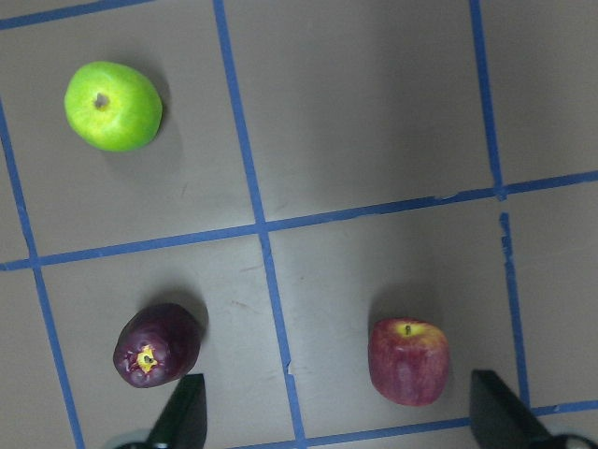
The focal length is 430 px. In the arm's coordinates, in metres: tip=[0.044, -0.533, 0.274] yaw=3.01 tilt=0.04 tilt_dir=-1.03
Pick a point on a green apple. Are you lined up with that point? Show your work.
Green apple: at (113, 105)
Spot straight below the gripper: (322, 259)
Offset right in the image ≈ -0.173 m
Offset up in the image ≈ 0.144 m
Image right, in the arm's axes = (cos(yaw), sin(yaw)) = (cos(3.01), sin(3.01)) = (-0.991, 0.131)
Image up, in the arm's axes = (-sin(yaw), cos(yaw)) = (-0.131, -0.991)
Move = offset right × image right + offset up × image up = -0.173 × (-0.991, 0.131) + 0.144 × (-0.131, -0.991) = (0.153, -0.165) m
Target = tip + move = (0.044, -0.533) + (0.153, -0.165) = (0.197, -0.698) m
Length of the move = √(0.153² + (-0.165)²) = 0.225 m
Lined up (within 0.02 m)? 0.225 ≥ 0.02, so no
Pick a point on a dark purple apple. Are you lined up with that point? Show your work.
Dark purple apple: at (156, 350)
Spot straight below the gripper: (322, 259)
Offset right in the image ≈ -0.148 m
Offset up in the image ≈ -0.067 m
Image right, in the arm's axes = (cos(yaw), sin(yaw)) = (cos(3.01), sin(3.01)) = (-0.991, 0.131)
Image up, in the arm's axes = (-sin(yaw), cos(yaw)) = (-0.131, -0.991)
Move = offset right × image right + offset up × image up = -0.148 × (-0.991, 0.131) + (-0.067) × (-0.131, -0.991) = (0.155, 0.047) m
Target = tip + move = (0.044, -0.533) + (0.155, 0.047) = (0.199, -0.486) m
Length of the move = √(0.155² + 0.047²) = 0.162 m
Lined up (within 0.02 m)? 0.162 ≥ 0.02, so no
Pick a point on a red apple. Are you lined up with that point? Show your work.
Red apple: at (407, 348)
Spot straight below the gripper: (322, 259)
Offset right in the image ≈ 0.073 m
Offset up in the image ≈ -0.070 m
Image right, in the arm's axes = (cos(yaw), sin(yaw)) = (cos(3.01), sin(3.01)) = (-0.991, 0.131)
Image up, in the arm's axes = (-sin(yaw), cos(yaw)) = (-0.131, -0.991)
Move = offset right × image right + offset up × image up = 0.073 × (-0.991, 0.131) + (-0.070) × (-0.131, -0.991) = (-0.063, 0.079) m
Target = tip + move = (0.044, -0.533) + (-0.063, 0.079) = (-0.019, -0.454) m
Length of the move = √((-0.063)² + 0.079²) = 0.101 m
Lined up (within 0.02 m)? 0.101 ≥ 0.02, so no
